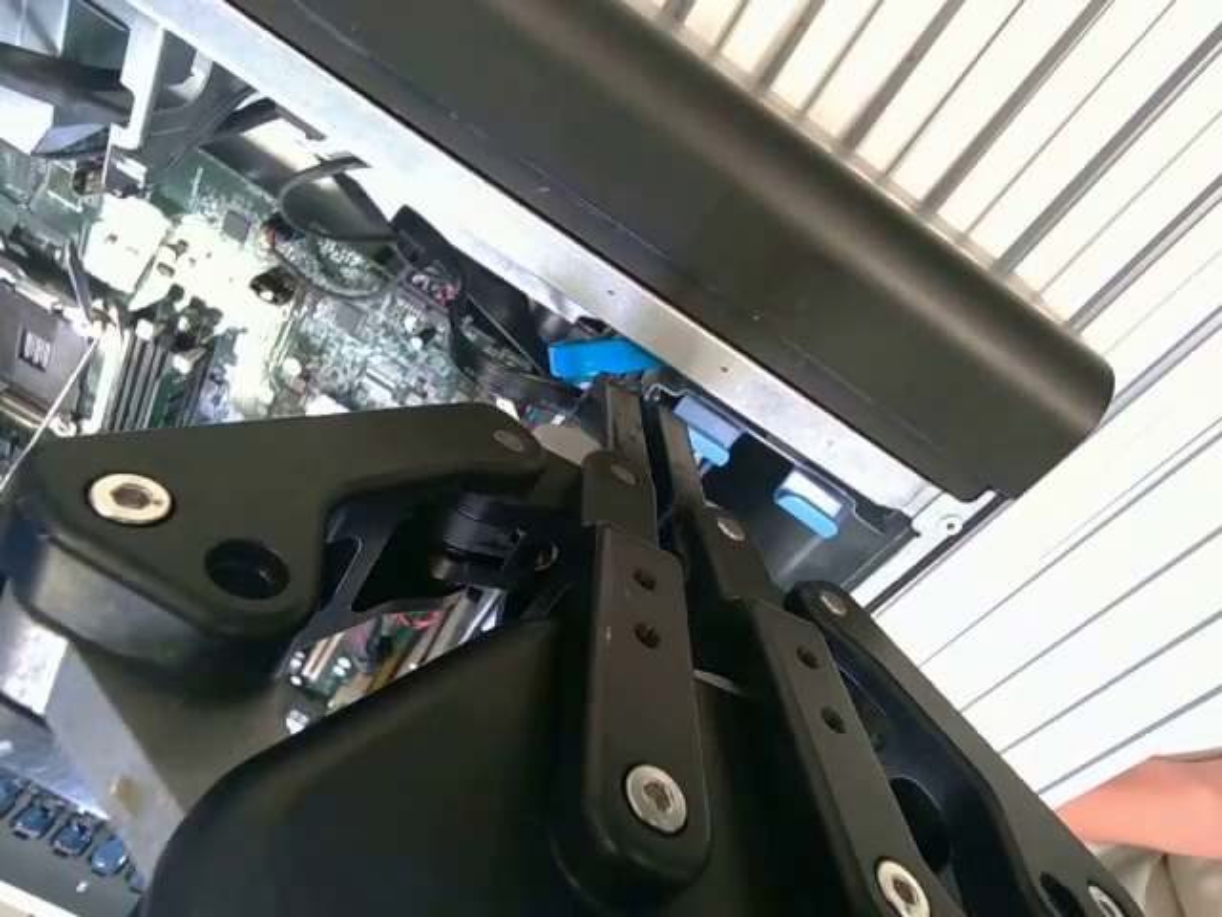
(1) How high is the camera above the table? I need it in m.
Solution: 0.304 m
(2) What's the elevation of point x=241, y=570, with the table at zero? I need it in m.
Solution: 0.252 m
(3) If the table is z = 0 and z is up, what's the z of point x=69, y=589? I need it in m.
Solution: 0.261 m
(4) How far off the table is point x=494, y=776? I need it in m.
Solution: 0.261 m
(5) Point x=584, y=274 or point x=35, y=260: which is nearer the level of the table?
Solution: point x=35, y=260
